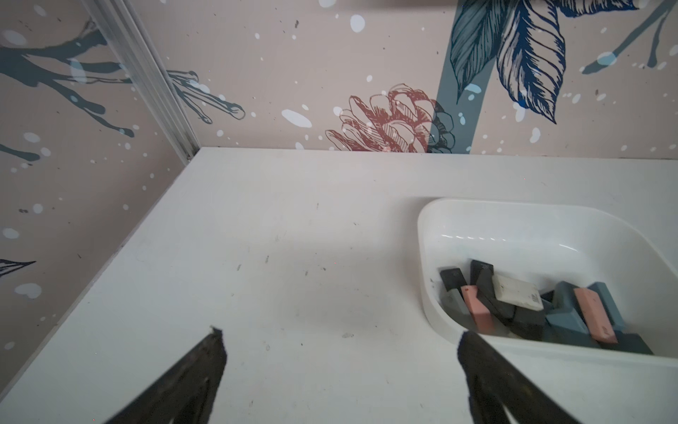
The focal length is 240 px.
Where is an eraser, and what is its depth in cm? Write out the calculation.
Pixel: (533, 305)
Edges: (514, 305), (521, 280)
Apparent span = sqrt((521 - 514)^2 + (305 - 280)^2) = 26 px
Real span ≈ 2.8 cm
Depth = focal length * real span / apparent span = 240 * 2.8 / 26 = 25.8 cm
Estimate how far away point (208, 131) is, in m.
0.549
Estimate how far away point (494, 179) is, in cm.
42.2
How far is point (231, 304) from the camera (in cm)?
30.8
